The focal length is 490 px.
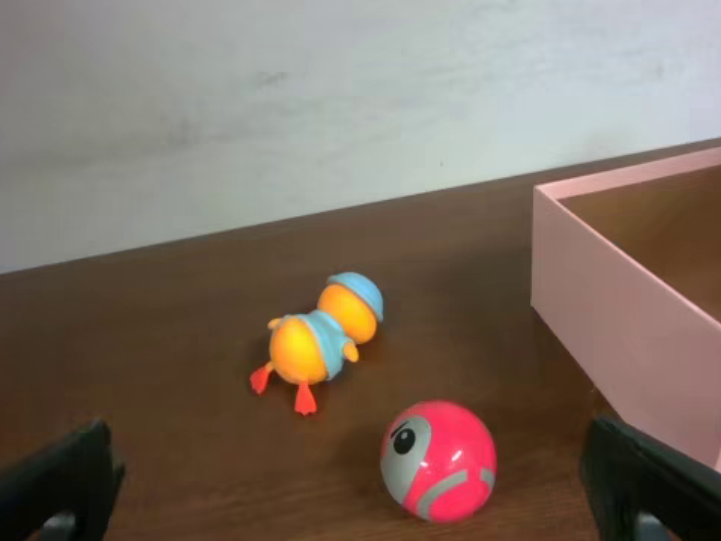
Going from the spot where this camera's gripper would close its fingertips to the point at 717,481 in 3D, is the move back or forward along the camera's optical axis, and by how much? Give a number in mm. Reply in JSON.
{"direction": "back", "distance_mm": 28}

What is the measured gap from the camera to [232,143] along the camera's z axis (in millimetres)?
580

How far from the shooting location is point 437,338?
1.246 ft

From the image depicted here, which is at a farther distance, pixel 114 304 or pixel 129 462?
pixel 114 304

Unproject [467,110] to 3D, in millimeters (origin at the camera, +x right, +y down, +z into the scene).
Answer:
(128, -192, 585)

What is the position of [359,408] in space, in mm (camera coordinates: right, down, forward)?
(-1, 93, 331)

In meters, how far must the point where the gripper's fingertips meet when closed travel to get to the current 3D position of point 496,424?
0.230

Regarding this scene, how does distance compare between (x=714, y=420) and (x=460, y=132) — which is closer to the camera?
(x=714, y=420)

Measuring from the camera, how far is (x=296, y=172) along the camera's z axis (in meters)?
0.603

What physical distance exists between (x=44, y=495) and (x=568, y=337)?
33.2 cm

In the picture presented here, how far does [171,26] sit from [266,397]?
40.9 centimetres

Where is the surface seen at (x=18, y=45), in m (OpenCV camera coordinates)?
(-0.365, -0.240, 0.511)

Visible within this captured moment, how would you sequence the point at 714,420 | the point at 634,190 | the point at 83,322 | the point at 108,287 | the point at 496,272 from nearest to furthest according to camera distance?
the point at 714,420, the point at 634,190, the point at 496,272, the point at 83,322, the point at 108,287

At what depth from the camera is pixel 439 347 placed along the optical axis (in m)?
0.371

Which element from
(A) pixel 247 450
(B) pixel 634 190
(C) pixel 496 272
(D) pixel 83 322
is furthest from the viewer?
(D) pixel 83 322

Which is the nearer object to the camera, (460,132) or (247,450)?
(247,450)

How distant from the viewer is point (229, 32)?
0.522 m

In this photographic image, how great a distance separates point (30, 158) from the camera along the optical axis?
568 mm

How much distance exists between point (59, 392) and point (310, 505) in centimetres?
25.7

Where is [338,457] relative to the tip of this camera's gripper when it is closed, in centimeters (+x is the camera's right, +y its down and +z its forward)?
(-1.1, 8.1, 20.4)

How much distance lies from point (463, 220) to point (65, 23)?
473mm

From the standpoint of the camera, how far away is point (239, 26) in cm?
52.1

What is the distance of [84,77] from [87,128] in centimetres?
5.6

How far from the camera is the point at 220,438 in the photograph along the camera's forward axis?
329mm

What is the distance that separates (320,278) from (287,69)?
0.243 meters

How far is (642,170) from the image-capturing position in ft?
1.134

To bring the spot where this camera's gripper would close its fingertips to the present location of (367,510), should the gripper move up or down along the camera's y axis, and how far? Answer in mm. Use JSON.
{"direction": "down", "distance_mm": 97}
